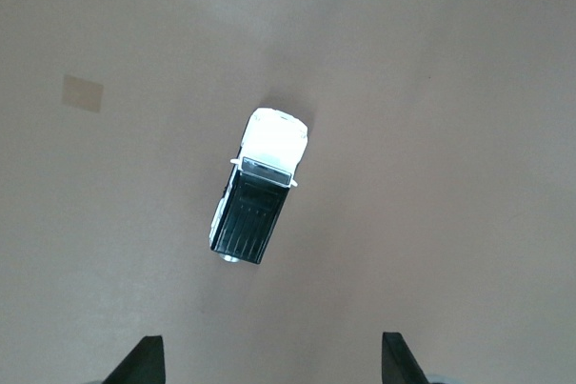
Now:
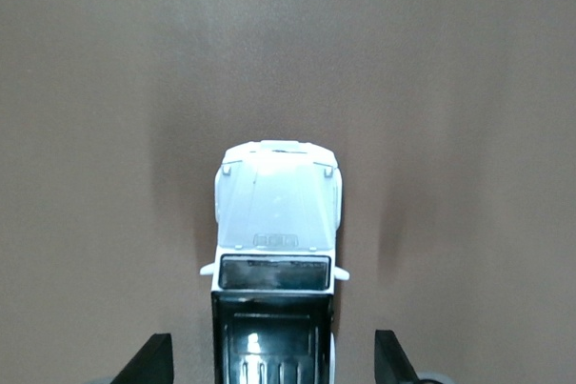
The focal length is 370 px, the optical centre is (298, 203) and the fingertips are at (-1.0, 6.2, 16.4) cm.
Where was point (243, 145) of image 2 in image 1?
[266, 108]
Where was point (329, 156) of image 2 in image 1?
[305, 128]
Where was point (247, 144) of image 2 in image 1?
[268, 109]
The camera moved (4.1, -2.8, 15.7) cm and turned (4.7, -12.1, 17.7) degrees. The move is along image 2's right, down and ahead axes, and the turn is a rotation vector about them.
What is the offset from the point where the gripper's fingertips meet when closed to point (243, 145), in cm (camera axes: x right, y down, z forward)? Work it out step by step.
In image 1: (266, 108)
Lens distortion: small
Without the rotation = (266, 108) rotated by (-4.7, 12.1, -17.7) degrees = (321, 142)
Disparity in x = 321 - 243 = 78 px
Pixels from centre = 321 - 298 = 23 px
Depth = (focal length * move right - pixels from centre * move ahead) / disparity = (370 * 4.1 - 23 * 15.7) / 78 = (1517 - 361.1) / 78 = 1155.9 / 78 = 14.8 cm
Right of the camera = (x - centre x) * depth / focal length = (243 - 298) * 14.8 / 370 = -2.2 cm
Down from the camera = (y - centre y) * depth / focal length = (145 - 203) * 14.8 / 370 = -2.3 cm
Offset = (right, down, depth) - fingertips = (-2.2, -2.3, 14.8) - (-1.0, 6.2, 16.4) = (-1.2, -8.5, -1.6) cm
Between the fingers? no
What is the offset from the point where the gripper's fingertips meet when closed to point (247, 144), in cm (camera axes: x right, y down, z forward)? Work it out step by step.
In image 1: (268, 109)
Lens distortion: small
Without the rotation = (268, 109) rotated by (-4.7, 12.1, -17.7) degrees = (323, 142)
Disparity in x = 323 - 247 = 76 px
Pixels from centre = 323 - 298 = 25 px
Depth = (focal length * move right - pixels from centre * move ahead) / disparity = (370 * 4.1 - 25 * 15.7) / 76 = (1517 - 392.5) / 76 = 1124.5 / 76 = 14.8 cm
Right of the camera = (x - centre x) * depth / focal length = (247 - 298) * 14.8 / 370 = -2.0 cm
Down from the camera = (y - centre y) * depth / focal length = (144 - 203) * 14.8 / 370 = -2.4 cm
Offset = (right, down, depth) - fingertips = (-2.0, -2.4, 14.8) - (-1.0, 6.2, 16.4) = (-1.0, -8.6, -1.6) cm
Between the fingers? no
